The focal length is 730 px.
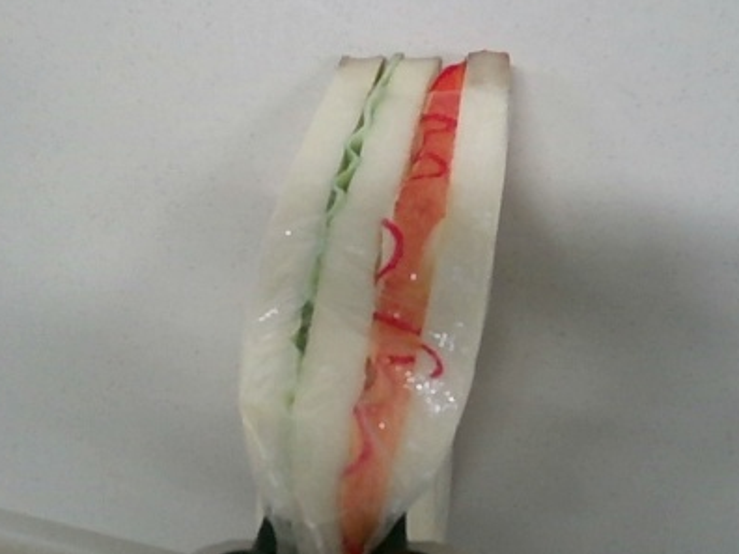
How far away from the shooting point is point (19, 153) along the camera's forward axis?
22.0 centimetres

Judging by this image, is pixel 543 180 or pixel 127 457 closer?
pixel 543 180

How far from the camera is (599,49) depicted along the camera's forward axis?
0.613 feet

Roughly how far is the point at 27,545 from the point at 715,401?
237 millimetres

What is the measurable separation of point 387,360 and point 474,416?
0.328 ft

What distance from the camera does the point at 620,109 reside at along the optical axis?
0.19 m

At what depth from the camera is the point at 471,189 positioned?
0.489 feet

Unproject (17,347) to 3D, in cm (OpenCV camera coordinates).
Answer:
(-11.4, 2.3, 23.9)

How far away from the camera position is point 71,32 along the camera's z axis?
20.7 centimetres

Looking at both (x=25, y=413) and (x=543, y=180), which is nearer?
(x=543, y=180)

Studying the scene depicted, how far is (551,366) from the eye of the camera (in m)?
0.21

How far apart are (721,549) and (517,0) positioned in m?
0.18

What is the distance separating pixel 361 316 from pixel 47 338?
0.14 metres

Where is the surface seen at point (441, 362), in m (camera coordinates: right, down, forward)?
(0.013, 0.016, 0.131)

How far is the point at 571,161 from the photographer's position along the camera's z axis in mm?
196

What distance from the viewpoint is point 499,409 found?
0.22 metres

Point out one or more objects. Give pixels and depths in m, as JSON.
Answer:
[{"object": "sandwich", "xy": [374, 290], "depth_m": 0.137}, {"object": "tray", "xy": [728, 194], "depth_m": 0.192}]

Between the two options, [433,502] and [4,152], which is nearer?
[433,502]
